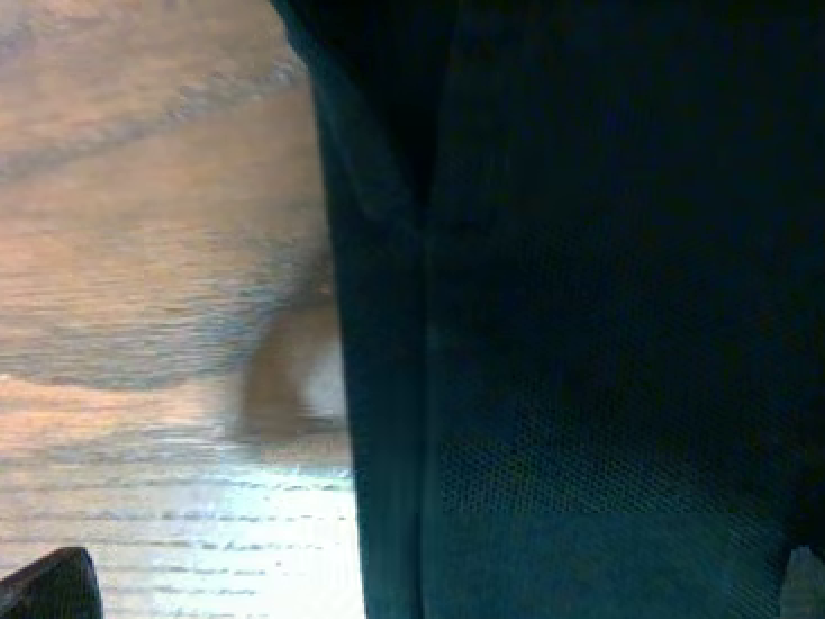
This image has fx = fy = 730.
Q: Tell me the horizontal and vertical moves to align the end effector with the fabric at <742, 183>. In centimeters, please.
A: Right: 3.8 cm and up: 5.1 cm
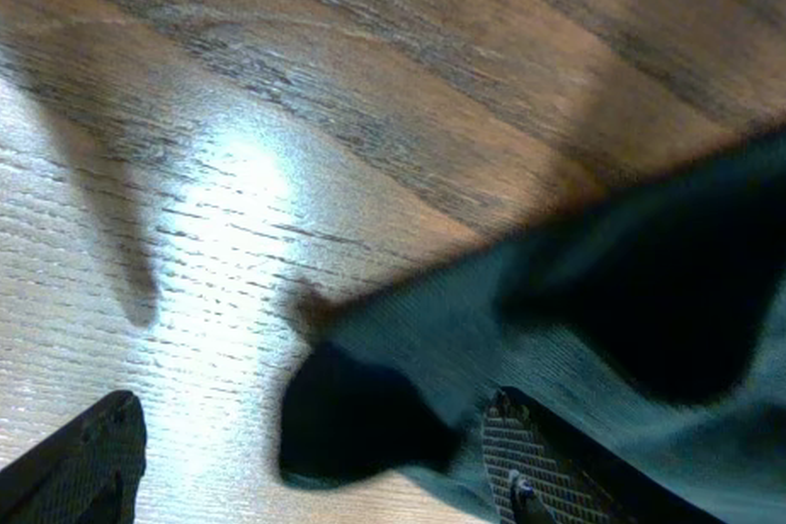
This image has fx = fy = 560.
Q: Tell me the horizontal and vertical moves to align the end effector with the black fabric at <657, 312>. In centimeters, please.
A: Right: 6.5 cm and up: 1.1 cm
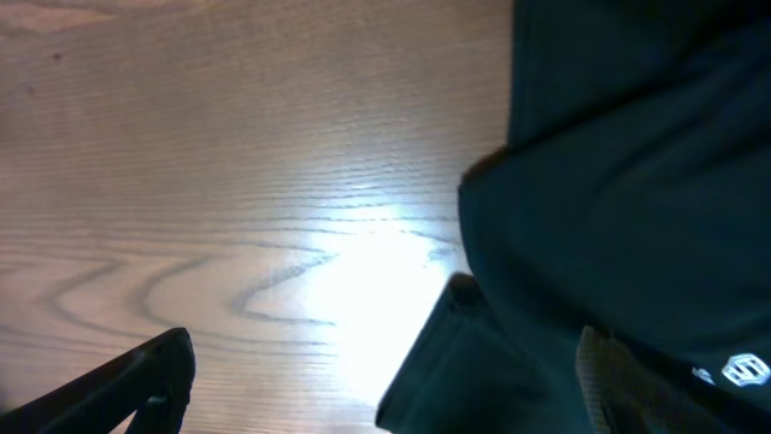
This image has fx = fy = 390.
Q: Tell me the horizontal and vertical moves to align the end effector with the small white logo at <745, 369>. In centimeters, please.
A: Right: 23.2 cm and down: 12.2 cm
